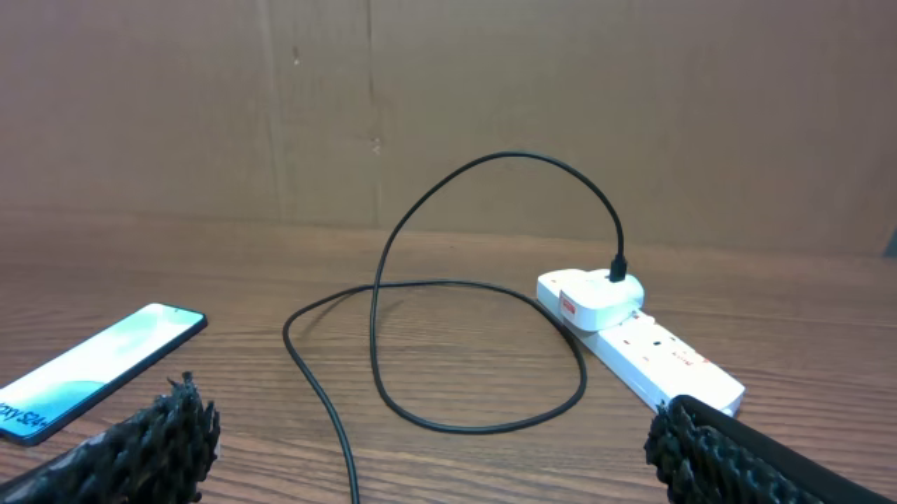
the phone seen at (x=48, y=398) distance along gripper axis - 186 millimetres
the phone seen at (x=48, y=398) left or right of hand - left
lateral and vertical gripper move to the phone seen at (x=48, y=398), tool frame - 297 millimetres to the left / 169 millimetres down
